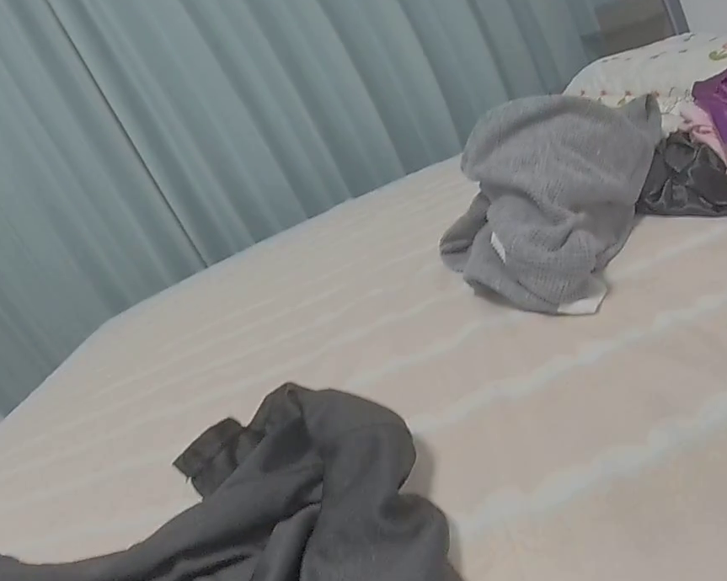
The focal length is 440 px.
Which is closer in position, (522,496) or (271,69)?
(522,496)

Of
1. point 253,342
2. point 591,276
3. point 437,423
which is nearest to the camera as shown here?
point 437,423

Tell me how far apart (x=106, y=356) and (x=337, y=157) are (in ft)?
3.222

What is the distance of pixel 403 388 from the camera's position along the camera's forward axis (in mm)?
282

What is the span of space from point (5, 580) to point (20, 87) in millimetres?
1815

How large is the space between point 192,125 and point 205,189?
0.741ft

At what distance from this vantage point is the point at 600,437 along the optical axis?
0.186 meters

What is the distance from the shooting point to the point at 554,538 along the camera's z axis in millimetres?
148

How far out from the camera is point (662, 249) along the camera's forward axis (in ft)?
1.051

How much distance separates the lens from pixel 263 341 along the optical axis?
1.541ft

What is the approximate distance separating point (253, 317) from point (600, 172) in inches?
16.67

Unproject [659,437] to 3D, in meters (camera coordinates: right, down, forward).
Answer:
(0.134, 0.057, 0.172)

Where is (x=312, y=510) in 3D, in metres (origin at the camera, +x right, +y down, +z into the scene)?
(-0.023, 0.107, 0.196)

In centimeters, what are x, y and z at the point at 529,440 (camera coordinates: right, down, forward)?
(8.2, 6.9, 20.1)

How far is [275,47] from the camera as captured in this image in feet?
4.406

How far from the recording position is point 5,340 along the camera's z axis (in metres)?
1.680

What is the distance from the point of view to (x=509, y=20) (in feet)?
4.442

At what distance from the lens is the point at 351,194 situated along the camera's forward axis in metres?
1.513

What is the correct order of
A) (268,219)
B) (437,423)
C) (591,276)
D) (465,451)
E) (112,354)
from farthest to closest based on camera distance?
(268,219)
(112,354)
(591,276)
(437,423)
(465,451)

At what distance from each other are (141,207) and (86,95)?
1.520ft

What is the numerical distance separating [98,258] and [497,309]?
1.685m

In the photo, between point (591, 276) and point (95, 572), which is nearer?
point (95, 572)

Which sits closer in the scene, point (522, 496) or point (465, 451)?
point (522, 496)
